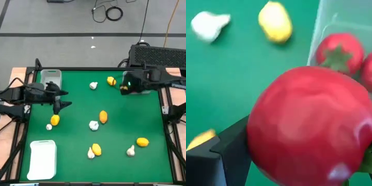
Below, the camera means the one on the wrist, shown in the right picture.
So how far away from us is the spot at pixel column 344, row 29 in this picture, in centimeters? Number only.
29.4
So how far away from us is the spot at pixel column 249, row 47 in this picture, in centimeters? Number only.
32.5
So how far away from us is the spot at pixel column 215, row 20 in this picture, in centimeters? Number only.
30.8
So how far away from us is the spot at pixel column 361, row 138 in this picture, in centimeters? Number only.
6.8
